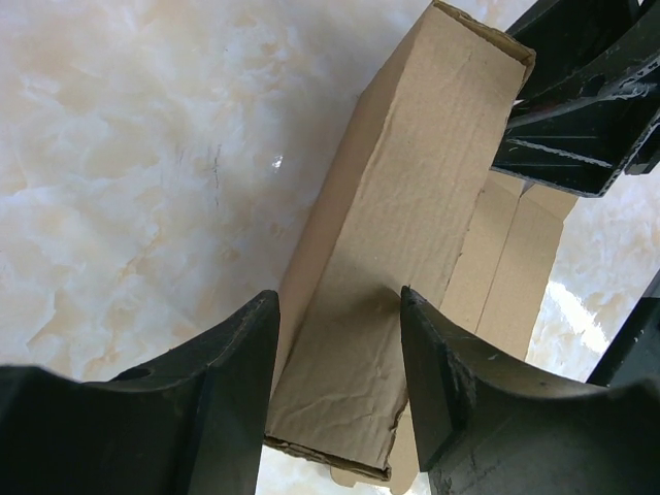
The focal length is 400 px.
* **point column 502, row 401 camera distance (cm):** 5.5
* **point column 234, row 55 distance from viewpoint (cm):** 21.7
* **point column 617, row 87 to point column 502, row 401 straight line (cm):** 14.4
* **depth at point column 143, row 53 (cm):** 20.0
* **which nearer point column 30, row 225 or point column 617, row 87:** point column 617, row 87
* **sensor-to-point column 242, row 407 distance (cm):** 9.6
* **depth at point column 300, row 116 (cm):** 23.1
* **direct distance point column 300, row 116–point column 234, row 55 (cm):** 4.7
